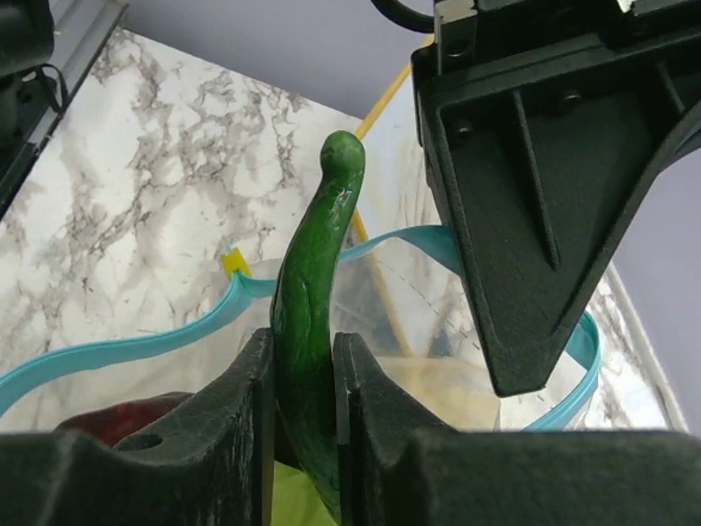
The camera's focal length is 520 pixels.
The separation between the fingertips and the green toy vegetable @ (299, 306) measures 0.03 meters.
